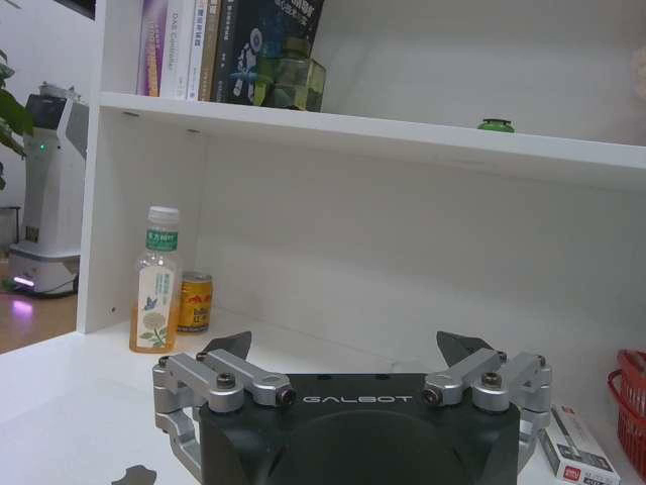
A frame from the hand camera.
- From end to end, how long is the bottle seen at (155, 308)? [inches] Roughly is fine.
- 8 inches.
